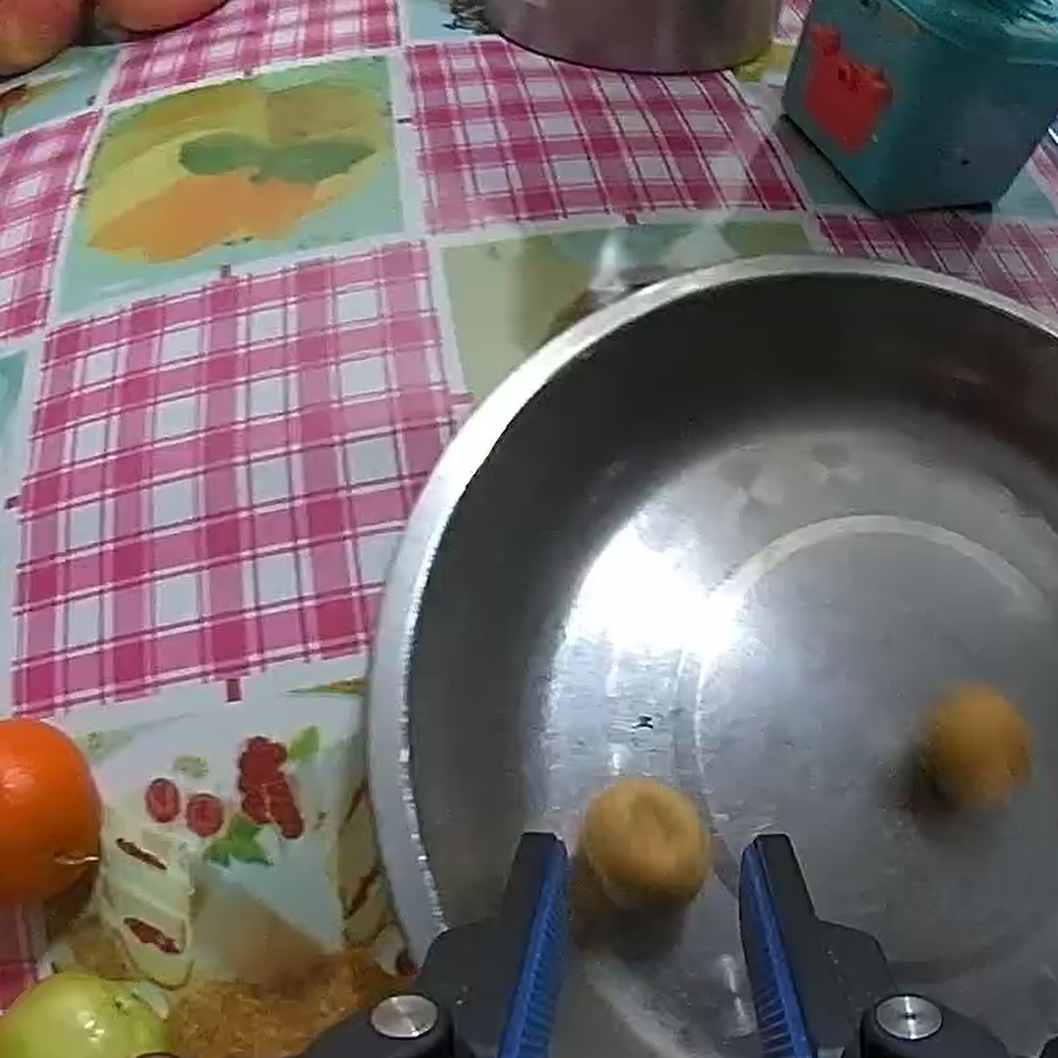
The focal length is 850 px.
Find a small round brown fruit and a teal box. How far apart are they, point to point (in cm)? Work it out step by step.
Small round brown fruit: pixel (642, 842), depth ≈ 14.8 cm
Teal box: pixel (932, 80), depth ≈ 19.8 cm
Offset across the image ≈ 21.6 cm
Depth offset = 19.8 - 14.8 = 5.0 cm
Total distance = √(offset across the image² + depth offset²) = √(21.6² + 5.0²) = 22.2 cm
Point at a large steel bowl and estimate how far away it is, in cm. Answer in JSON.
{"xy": [771, 502], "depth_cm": 20.5}
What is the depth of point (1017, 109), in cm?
21.0
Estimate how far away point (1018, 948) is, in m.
0.175
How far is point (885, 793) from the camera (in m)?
0.185
